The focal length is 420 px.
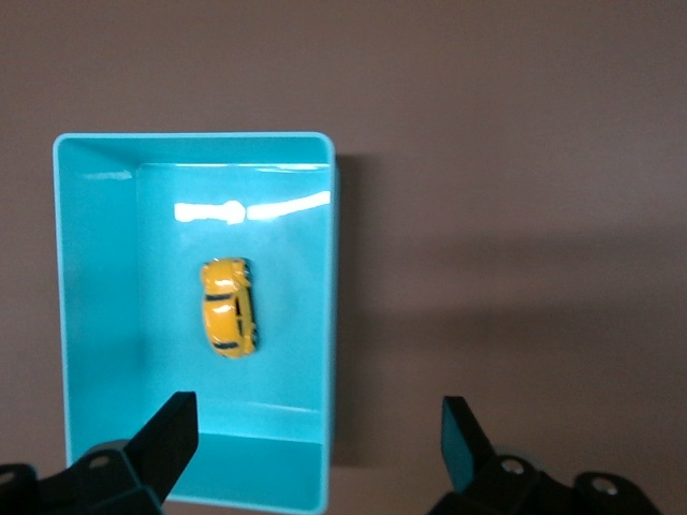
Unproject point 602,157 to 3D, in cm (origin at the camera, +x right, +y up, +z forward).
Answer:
(24.4, 10.0, 39.4)

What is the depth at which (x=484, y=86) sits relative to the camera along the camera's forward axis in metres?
0.399

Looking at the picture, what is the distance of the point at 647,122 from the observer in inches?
15.21

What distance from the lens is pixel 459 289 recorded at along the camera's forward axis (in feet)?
1.379

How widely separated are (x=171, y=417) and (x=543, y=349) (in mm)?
386

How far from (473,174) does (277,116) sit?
20.6 cm

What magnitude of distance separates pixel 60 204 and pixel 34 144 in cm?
15.9

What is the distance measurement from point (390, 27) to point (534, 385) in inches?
15.18

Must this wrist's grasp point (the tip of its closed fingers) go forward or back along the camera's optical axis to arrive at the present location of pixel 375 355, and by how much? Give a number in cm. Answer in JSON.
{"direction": "forward", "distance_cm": 27.2}

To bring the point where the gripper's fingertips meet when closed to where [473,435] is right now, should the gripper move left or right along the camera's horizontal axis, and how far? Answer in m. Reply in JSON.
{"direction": "right", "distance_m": 0.048}

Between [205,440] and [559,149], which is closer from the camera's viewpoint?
[559,149]

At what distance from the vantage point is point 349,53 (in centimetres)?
41.0

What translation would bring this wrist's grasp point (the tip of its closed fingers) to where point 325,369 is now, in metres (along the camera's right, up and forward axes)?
(-0.007, -0.027, 0.181)

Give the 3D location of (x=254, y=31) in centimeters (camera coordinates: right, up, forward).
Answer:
(-9.3, 23.3, 41.8)

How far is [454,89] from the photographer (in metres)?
0.402

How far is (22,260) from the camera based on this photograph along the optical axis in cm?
47.1

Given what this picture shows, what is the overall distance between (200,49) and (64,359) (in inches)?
12.89

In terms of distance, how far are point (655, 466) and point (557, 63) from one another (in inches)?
16.12

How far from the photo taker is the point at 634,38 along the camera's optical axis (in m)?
0.381

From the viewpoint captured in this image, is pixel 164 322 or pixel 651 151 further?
pixel 164 322

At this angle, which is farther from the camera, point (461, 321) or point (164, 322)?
point (164, 322)

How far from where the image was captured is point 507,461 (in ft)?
0.350

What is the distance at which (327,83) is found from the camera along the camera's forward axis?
415mm

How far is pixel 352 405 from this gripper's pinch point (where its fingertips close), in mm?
295

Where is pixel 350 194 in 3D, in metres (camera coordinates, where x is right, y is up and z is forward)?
(0.004, 0.068, 0.423)
